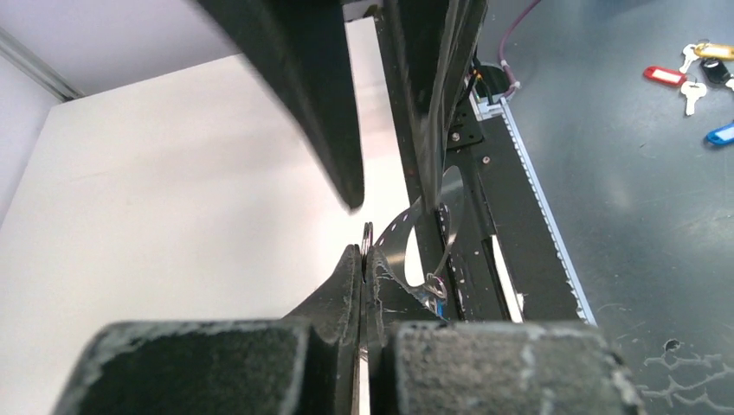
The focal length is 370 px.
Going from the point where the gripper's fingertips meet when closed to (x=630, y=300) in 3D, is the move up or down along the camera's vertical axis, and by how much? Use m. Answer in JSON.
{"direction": "down", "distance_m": 0.077}

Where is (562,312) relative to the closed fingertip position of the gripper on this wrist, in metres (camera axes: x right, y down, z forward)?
(0.204, 0.091, 0.239)

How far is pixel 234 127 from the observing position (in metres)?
0.632

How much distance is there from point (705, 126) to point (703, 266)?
7.33 inches

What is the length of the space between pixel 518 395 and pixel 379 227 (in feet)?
1.499

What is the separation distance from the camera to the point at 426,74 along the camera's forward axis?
9.9cm

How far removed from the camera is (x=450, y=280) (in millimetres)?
435

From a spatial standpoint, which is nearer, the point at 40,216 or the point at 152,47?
the point at 40,216

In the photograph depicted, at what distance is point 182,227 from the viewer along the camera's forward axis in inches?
21.85

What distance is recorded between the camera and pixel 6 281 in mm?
579

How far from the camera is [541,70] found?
1.787 ft

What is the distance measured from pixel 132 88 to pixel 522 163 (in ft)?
2.474

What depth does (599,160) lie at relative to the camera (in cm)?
45.8

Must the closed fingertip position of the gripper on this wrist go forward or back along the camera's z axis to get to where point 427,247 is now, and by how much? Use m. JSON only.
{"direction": "forward", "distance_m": 0.311}

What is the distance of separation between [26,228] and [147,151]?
0.770 ft

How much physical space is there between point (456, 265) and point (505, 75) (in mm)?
304

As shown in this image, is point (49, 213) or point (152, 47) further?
point (152, 47)

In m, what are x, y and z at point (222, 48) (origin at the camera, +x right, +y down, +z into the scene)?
(-0.310, -0.340, 0.785)

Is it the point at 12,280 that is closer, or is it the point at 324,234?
the point at 324,234

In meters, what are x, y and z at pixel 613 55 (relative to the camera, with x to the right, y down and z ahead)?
(0.350, -0.220, 0.528)

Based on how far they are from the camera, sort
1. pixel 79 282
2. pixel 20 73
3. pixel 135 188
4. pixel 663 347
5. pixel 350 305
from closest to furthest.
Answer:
pixel 350 305
pixel 663 347
pixel 79 282
pixel 135 188
pixel 20 73

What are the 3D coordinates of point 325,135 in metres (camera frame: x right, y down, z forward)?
(-0.014, -0.023, 0.117)

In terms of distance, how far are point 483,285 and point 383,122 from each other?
0.287 metres

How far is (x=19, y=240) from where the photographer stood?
61.5 cm

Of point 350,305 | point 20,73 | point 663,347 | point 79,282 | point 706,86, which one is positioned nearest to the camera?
point 350,305

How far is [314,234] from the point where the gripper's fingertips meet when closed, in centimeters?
35.9

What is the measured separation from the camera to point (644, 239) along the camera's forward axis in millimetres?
404
